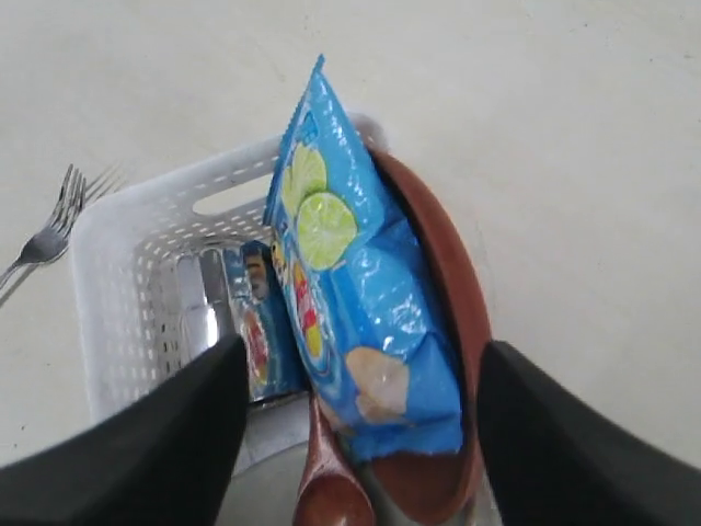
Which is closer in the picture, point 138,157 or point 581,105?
point 581,105

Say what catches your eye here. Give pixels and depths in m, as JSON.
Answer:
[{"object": "steel cup", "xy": [203, 312], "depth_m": 0.248}, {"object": "reddish-brown spoon", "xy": [330, 487], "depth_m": 0.248}, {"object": "plate", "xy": [460, 318], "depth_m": 0.161}, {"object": "bag", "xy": [351, 285], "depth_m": 0.174}]

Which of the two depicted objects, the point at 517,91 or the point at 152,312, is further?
the point at 517,91

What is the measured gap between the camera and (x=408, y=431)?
17.9 cm

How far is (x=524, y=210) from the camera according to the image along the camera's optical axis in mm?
296

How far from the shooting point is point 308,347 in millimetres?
211

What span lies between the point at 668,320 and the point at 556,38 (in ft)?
0.561

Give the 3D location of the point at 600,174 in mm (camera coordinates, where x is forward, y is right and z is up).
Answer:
(294, 136, 36)

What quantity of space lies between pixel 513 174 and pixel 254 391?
181mm

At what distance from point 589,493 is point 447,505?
0.126 metres

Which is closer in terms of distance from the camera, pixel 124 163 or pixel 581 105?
pixel 581 105

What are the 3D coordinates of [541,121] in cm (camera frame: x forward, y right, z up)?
(30.9, 10.9, 6.9)

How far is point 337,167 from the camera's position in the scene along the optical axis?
17.9cm

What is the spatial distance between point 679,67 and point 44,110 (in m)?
0.408

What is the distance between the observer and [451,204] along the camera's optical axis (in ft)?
1.001

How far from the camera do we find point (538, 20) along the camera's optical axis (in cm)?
32.8

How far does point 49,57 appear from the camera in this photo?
0.400 metres

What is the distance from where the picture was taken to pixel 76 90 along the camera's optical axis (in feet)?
1.264
